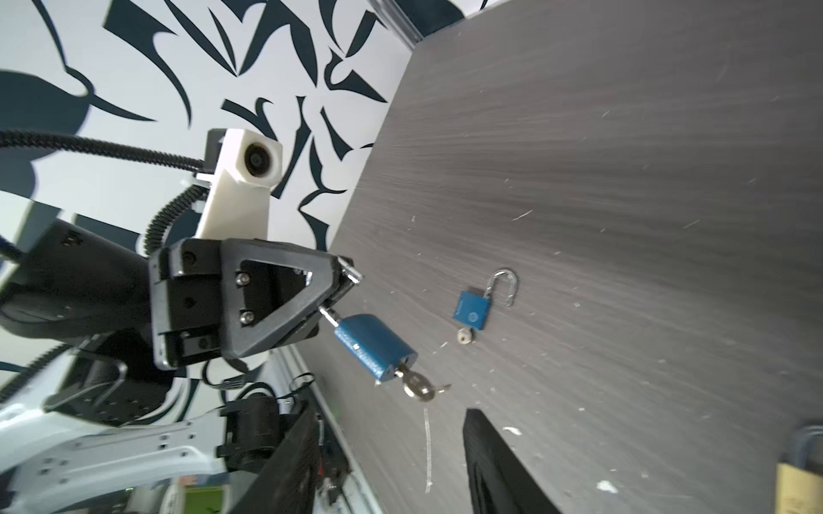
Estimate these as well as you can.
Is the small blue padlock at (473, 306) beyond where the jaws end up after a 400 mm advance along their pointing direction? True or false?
False
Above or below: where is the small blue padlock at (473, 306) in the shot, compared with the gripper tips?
Above
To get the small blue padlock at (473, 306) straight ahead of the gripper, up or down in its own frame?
Down
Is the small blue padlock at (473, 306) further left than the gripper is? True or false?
False
